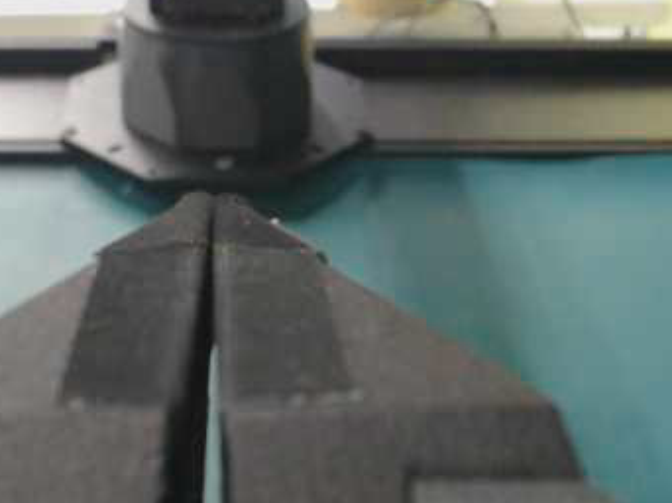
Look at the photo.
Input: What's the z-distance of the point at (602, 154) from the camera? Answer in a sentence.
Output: The distance between the lens and the point at (602, 154) is 63.7 cm.
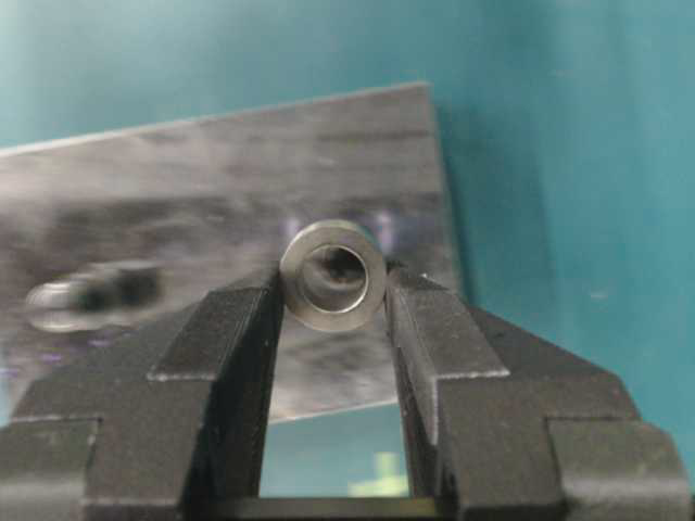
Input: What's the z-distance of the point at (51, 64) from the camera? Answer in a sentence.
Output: The distance between the lens and the point at (51, 64) is 24.2 cm.
